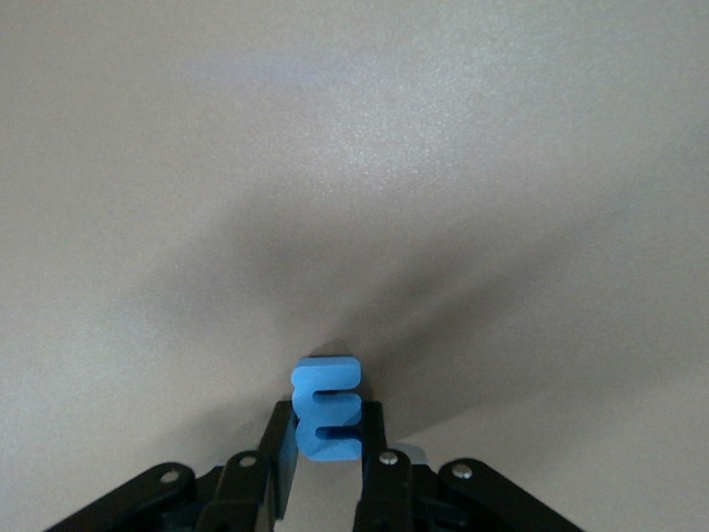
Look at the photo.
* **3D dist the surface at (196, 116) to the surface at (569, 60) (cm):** 12.0
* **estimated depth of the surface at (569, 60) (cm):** 13.0
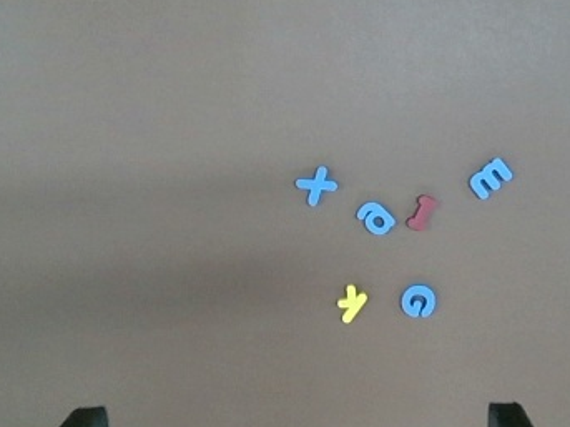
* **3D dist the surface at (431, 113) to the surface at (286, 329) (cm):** 24.7
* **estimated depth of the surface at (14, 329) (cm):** 65.3
